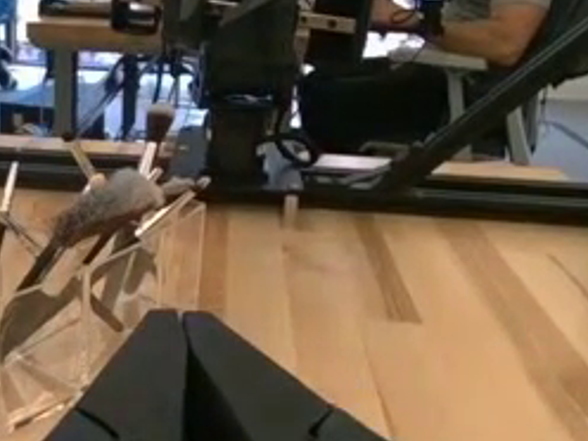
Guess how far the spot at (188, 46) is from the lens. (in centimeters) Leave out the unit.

54.5

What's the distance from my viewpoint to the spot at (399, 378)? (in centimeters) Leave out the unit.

48.8

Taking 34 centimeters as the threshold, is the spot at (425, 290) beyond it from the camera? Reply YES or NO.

YES

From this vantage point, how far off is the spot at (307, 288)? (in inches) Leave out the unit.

23.4

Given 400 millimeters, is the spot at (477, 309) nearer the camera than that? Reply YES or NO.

NO

